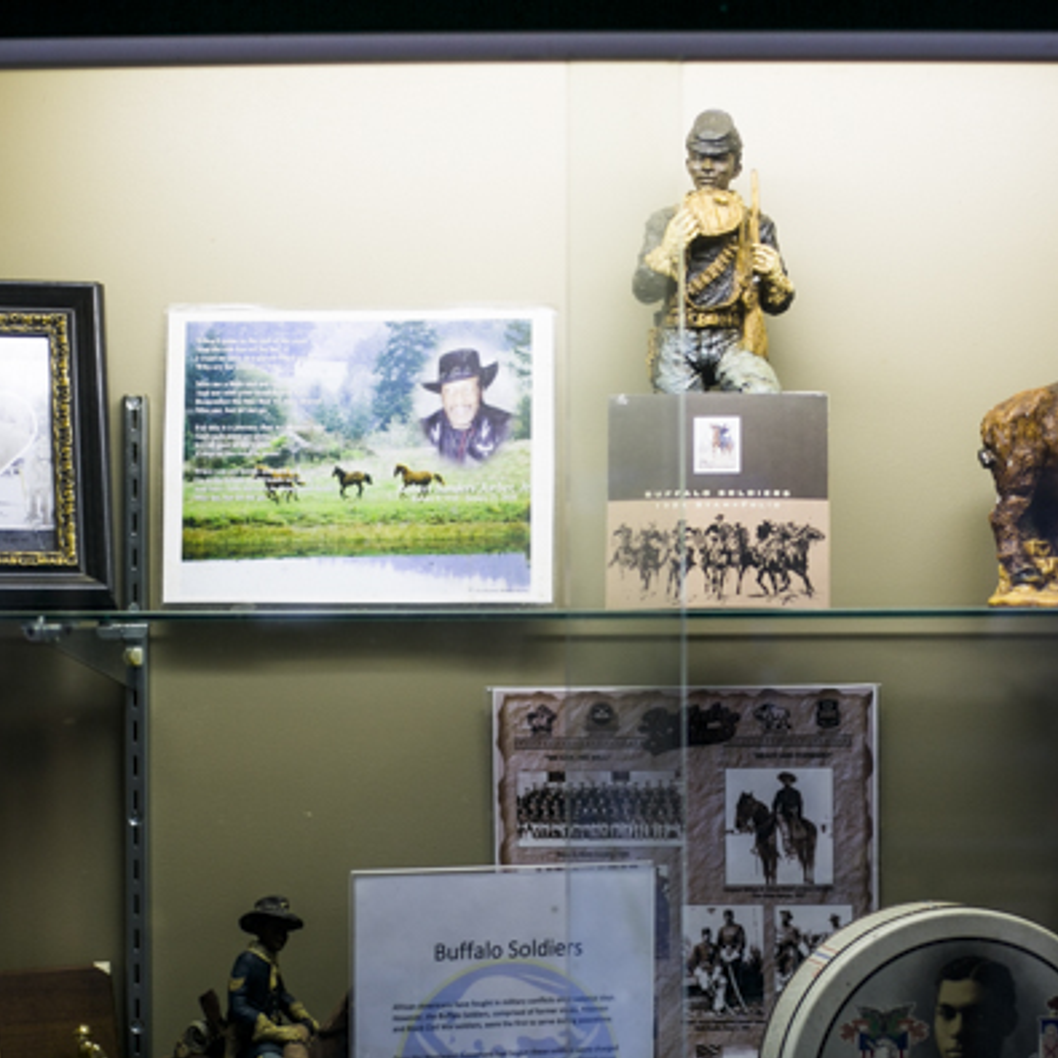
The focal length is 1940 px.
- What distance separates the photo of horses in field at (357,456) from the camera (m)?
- I'd estimate 1.434 metres.
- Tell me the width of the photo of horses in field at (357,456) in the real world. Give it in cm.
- Probably around 21.3 centimetres.
